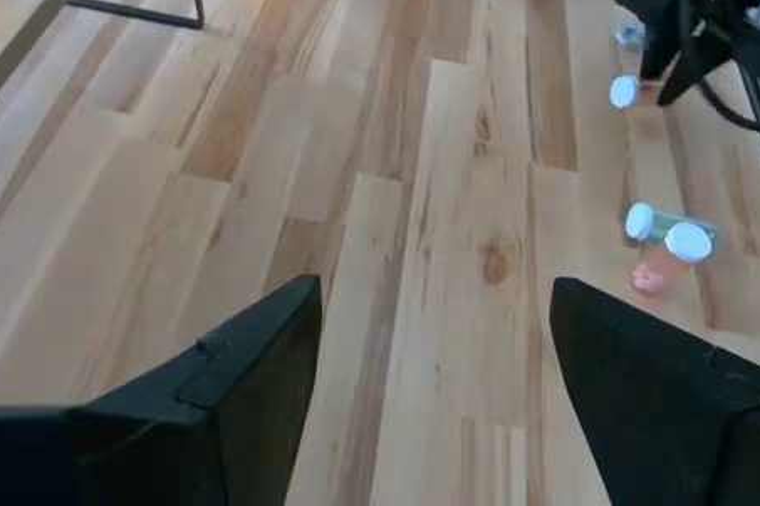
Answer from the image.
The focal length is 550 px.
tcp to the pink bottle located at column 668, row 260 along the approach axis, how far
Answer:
about 22.8 centimeters
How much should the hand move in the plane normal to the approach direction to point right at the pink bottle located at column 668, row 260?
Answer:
right 16.8 centimeters, then down 9.8 centimeters
